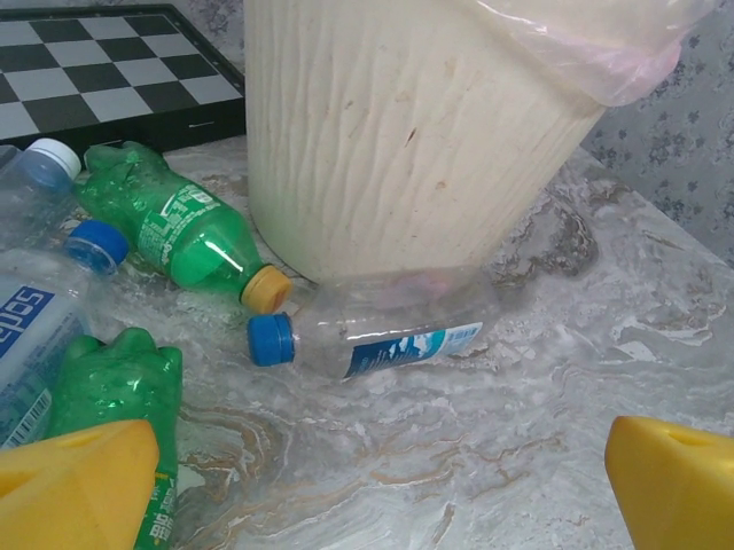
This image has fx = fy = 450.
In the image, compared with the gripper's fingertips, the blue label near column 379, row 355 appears higher.
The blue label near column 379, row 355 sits 178 mm from the gripper's fingertips.
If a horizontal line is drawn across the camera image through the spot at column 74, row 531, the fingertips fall above it.
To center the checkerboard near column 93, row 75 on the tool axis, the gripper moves 237 mm left and 63 mm up.
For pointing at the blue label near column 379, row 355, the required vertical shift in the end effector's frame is down.
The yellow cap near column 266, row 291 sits 198 mm from the gripper's fingertips.
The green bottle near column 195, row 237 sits 220 mm from the gripper's fingertips.
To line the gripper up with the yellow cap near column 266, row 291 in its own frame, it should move 69 mm left and 57 mm down.
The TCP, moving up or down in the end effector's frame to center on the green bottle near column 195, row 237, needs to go 26 mm down.
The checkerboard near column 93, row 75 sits 413 mm from the gripper's fingertips.
